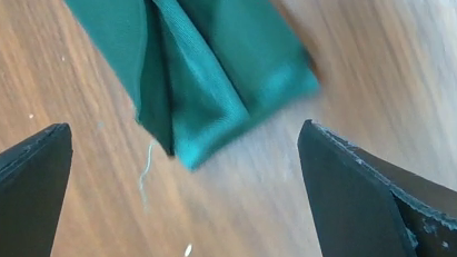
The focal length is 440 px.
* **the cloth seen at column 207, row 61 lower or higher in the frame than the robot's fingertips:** higher
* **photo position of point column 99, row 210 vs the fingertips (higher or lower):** lower
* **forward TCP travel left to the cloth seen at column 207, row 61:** 59 mm
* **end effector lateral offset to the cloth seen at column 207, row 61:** right by 11 mm
